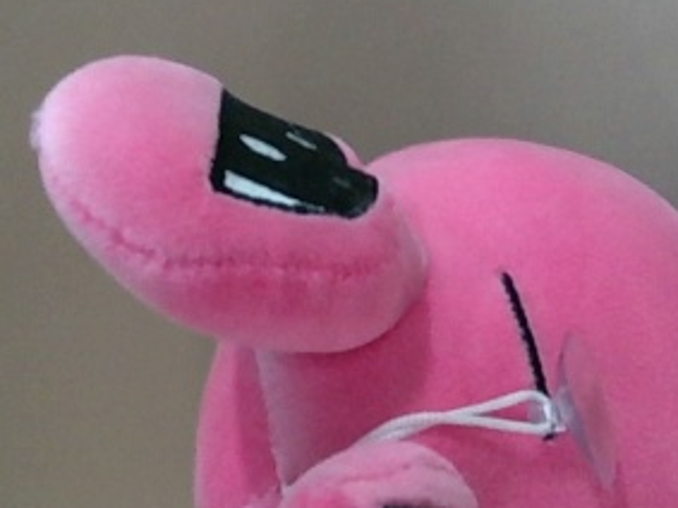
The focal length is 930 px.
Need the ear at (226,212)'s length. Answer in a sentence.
The real-world length of the ear at (226,212) comes to approximately 7.9 centimeters.
